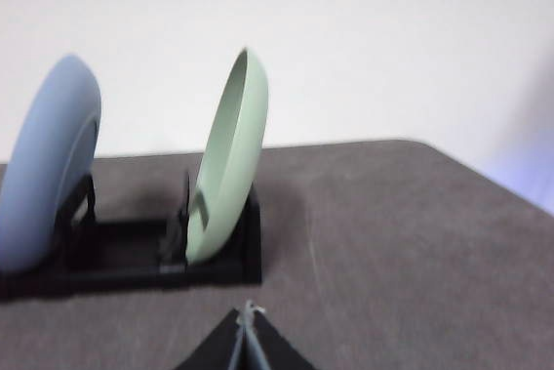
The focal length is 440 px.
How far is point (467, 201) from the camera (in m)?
0.548
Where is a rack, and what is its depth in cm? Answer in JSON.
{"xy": [125, 259], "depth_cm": 43.1}
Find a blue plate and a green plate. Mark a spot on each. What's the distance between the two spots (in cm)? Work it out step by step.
Blue plate: pixel (47, 161), depth: about 31.4 cm
Green plate: pixel (232, 151), depth: about 30.9 cm
Difference across the image: about 13.2 cm
Depth difference = 31.4 - 30.9 = 0.5 cm
Total distance = sqrt(difference across the image^2 + depth difference^2) = sqrt(13.2^2 + 0.5^2) = 13.2 cm
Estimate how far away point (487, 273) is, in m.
0.406
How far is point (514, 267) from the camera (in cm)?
41.5
